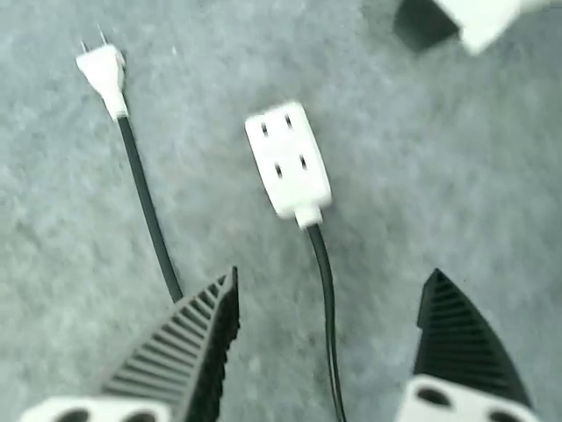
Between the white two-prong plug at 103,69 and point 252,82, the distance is 3 inches.
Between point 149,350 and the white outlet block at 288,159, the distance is 4 inches.
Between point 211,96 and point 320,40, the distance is 3 inches.
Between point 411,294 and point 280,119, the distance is 4 inches.
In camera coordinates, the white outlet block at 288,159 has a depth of 7 inches.
